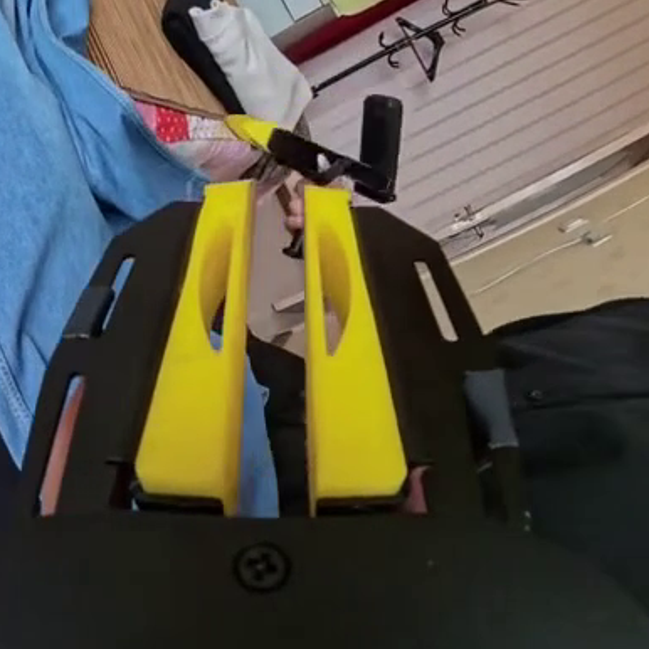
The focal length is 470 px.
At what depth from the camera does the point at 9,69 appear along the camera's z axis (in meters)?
0.36

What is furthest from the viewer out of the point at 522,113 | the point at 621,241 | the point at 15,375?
the point at 522,113

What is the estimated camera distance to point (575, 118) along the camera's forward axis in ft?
9.43

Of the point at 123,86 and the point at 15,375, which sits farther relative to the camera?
the point at 123,86

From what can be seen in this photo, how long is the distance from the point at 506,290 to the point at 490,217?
0.94m

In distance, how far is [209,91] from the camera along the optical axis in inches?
43.68

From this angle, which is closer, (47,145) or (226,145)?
(47,145)

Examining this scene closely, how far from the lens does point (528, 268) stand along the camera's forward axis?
6.126ft

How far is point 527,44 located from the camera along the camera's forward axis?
2740 millimetres

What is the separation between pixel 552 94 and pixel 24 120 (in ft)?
11.21

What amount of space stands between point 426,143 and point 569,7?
147.9 centimetres

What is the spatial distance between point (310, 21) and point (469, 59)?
3.808ft

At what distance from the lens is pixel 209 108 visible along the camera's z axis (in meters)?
1.07

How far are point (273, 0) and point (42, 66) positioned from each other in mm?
2601

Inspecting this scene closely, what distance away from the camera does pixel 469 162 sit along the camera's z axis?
313.4 cm

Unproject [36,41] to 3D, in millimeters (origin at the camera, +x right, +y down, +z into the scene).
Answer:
(-382, -352, 468)

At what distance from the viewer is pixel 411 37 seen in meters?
2.74

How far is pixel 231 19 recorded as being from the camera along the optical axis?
101.5 cm

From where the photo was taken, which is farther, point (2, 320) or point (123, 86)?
point (123, 86)

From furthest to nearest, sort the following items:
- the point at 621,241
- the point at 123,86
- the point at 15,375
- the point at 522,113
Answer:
the point at 522,113 > the point at 621,241 > the point at 123,86 > the point at 15,375

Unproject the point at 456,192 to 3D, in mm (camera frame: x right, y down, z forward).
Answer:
(960, -909, 3238)

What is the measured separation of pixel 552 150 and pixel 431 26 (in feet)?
4.01

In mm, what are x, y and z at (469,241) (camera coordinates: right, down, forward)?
(844, -452, 2650)
